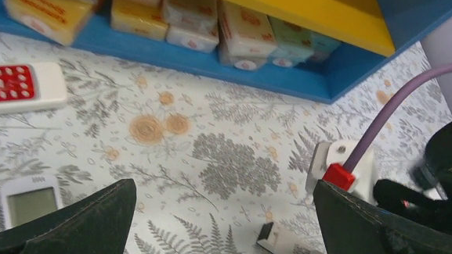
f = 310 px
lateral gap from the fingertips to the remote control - Left 0.21 meters
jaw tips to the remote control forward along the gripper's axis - 0.16 meters
